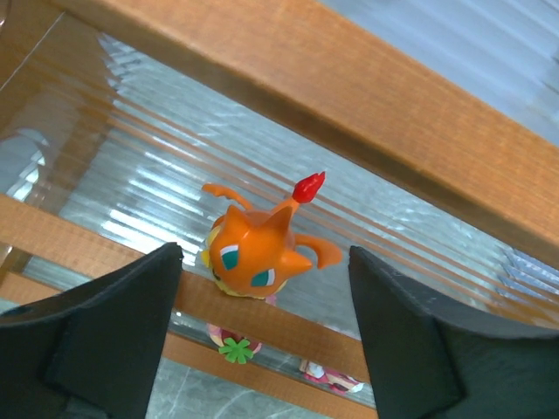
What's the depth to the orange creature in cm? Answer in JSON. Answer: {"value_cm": 13.7}
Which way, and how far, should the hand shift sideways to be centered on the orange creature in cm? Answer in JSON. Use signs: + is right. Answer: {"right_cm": -0.5}
